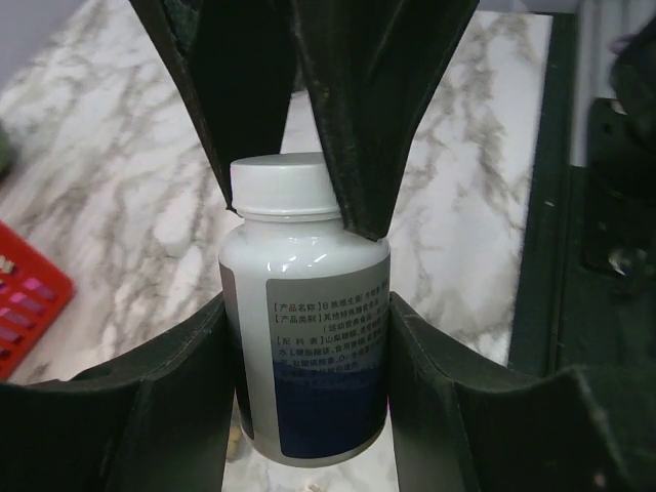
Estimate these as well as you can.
What distance is there between point x=93, y=63 and point x=243, y=388, in mm? Just the number.
633
Point x=456, y=314 from point x=196, y=478, distance, in mm? Just the number.
272
What distance separates point x=456, y=314 from the camera, in mm? Just the number.
330
I'm trying to tell which is farther from the camera, point x=93, y=63 or point x=196, y=478.
point x=93, y=63
Tell me if point x=527, y=87 is beyond 200 mm from the camera.
Yes.
Please verify whether the lens is less than 33 mm from point x=148, y=379.
No.
What's the z-distance of point x=243, y=388 from the camera, in mm? Just the number.
115
